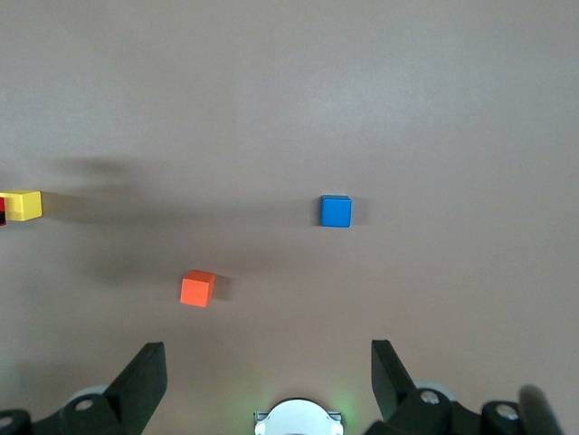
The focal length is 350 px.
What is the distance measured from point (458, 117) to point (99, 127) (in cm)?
64.7

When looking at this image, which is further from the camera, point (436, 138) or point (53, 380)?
point (53, 380)

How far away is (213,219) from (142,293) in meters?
0.217

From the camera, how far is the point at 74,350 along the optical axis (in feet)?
2.423

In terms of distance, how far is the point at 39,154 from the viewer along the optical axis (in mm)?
656

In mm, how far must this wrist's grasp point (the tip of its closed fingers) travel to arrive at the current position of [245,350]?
602

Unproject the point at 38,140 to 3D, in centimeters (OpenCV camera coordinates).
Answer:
(-47.5, -14.8, 65.1)

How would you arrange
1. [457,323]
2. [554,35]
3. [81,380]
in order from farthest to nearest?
[81,380]
[457,323]
[554,35]

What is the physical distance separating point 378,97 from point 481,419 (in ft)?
1.924

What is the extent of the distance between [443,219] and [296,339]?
371 millimetres

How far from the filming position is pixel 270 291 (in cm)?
69.3

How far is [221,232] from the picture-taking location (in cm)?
67.3

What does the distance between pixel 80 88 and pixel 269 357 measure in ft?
2.061

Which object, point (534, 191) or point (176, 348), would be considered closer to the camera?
point (534, 191)

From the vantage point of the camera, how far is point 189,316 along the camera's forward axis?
0.711 meters

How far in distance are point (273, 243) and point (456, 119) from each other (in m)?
0.398

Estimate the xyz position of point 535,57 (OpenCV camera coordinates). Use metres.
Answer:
(0.412, -0.273, 0.586)

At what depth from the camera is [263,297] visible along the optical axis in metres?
0.696

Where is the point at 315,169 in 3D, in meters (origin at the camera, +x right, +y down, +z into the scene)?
(0.043, -0.090, 0.642)

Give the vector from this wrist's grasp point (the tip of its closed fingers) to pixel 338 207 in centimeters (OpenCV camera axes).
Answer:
(9.2, -8.0, 44.0)

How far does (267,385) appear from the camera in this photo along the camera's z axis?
736mm

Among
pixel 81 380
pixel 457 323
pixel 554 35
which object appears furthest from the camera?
pixel 81 380

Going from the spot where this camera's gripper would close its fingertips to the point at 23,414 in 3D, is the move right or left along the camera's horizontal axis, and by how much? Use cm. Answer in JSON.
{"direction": "left", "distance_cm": 6.4}

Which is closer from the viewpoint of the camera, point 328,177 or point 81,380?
point 328,177

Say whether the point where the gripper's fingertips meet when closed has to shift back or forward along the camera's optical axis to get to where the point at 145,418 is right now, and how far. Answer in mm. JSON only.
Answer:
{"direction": "back", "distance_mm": 36}

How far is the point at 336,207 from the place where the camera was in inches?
23.80

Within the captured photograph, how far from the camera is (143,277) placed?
699 mm
